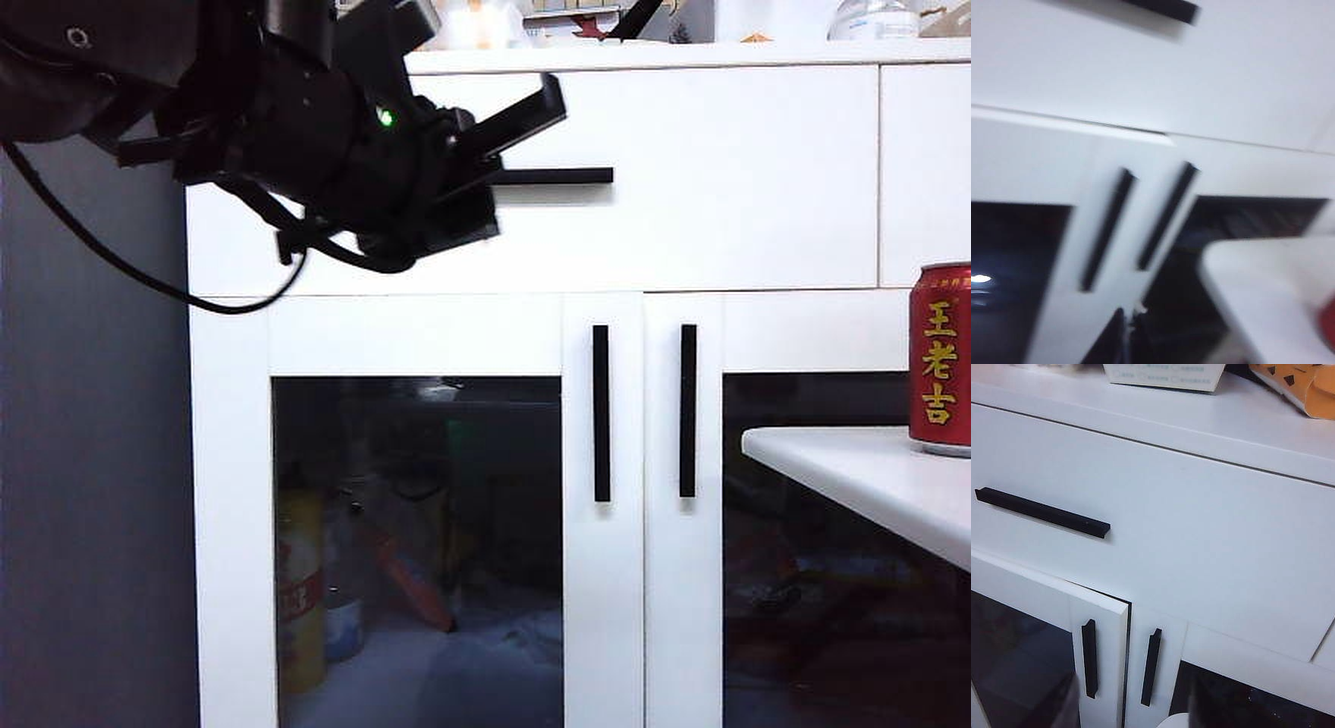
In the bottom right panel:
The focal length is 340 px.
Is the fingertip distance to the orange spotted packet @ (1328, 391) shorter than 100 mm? No
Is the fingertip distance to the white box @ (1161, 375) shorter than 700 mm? Yes
